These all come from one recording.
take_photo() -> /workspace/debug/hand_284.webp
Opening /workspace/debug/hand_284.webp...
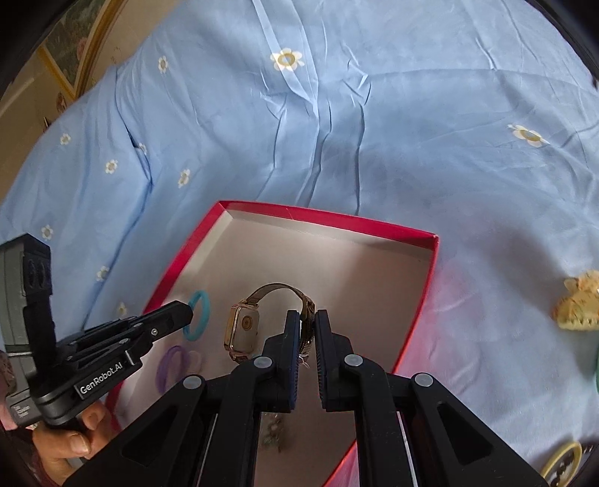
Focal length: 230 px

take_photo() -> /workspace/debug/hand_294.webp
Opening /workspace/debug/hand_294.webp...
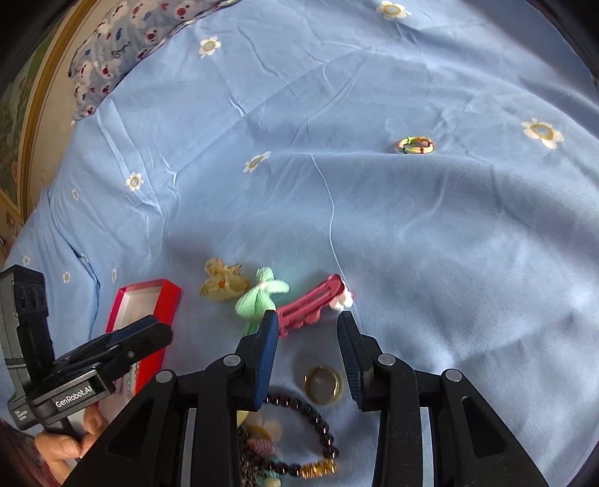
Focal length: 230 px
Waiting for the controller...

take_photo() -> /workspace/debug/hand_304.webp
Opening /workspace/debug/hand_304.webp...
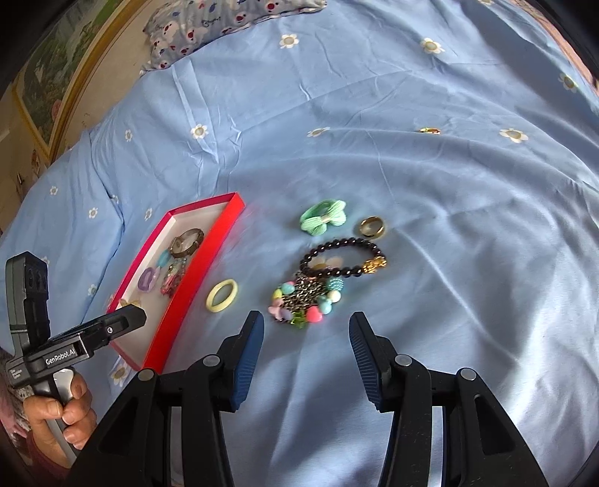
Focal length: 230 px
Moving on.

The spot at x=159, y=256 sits 37 cm from the camera.
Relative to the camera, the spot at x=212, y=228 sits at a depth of 29 cm.
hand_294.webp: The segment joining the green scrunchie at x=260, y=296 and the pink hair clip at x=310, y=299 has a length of 3 cm.
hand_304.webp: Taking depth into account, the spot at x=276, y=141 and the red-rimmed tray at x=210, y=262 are 30 cm apart.
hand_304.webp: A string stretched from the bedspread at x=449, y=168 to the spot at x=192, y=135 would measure 58 cm.
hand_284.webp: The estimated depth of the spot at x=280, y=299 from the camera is 16 cm.
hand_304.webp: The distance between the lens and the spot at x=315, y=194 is 27 cm.
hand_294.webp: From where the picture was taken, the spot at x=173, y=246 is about 31 cm away.
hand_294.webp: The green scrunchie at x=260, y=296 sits 14 cm from the camera.
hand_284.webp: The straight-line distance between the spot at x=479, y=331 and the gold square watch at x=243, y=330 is 14 cm.
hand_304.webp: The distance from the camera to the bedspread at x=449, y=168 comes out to 19 cm.
